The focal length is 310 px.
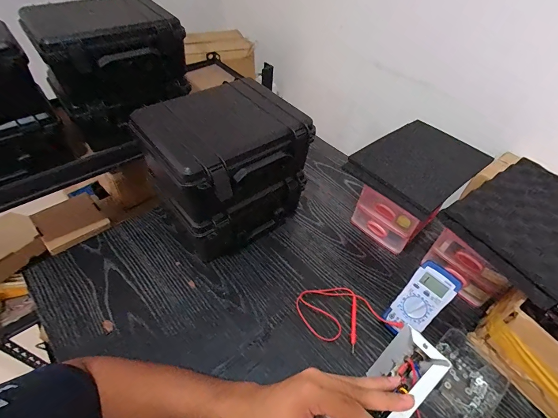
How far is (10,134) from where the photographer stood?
602 mm

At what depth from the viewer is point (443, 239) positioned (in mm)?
596

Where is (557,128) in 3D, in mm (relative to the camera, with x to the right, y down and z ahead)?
(1057, -306, 1180)

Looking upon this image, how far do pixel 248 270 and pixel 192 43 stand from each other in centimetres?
108.4

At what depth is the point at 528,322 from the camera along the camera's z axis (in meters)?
0.45

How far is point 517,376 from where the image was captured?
490mm

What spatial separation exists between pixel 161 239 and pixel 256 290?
0.23m

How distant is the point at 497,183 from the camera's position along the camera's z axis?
55.9 cm

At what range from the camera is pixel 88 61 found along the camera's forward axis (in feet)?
2.02

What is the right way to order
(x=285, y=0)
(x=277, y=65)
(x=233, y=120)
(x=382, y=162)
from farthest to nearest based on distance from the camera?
(x=277, y=65), (x=285, y=0), (x=233, y=120), (x=382, y=162)

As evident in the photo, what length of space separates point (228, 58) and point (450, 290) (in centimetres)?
117.1

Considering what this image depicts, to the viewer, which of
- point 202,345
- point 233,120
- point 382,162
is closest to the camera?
point 202,345

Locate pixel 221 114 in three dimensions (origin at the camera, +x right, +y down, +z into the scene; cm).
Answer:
(-12.5, -20.6, 67.7)

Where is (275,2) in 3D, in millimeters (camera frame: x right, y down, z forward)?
(-18, -1012, 1520)

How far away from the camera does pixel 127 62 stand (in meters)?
0.62

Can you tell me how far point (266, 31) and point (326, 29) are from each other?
12.17 inches

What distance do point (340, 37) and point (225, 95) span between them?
4.156 ft

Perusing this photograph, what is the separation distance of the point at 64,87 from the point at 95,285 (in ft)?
1.64

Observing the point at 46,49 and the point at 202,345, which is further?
the point at 46,49

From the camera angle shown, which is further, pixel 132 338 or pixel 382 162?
pixel 382 162

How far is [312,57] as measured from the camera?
173.5 centimetres

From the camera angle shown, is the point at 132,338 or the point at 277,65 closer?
the point at 132,338

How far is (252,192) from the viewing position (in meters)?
0.58
